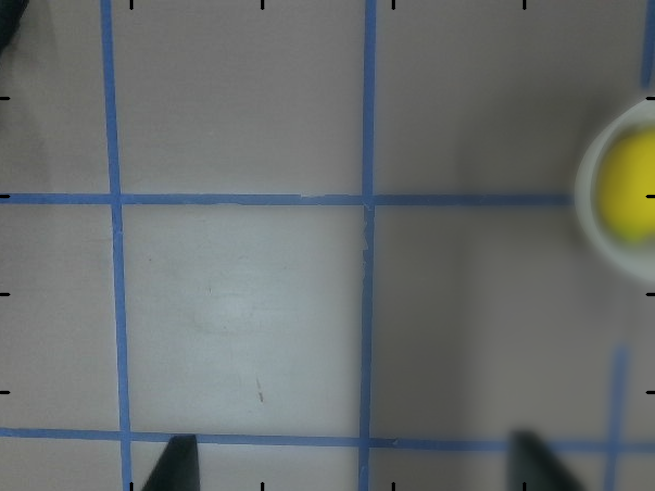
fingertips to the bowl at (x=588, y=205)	right by 207mm; up by 75mm; forward by 253mm
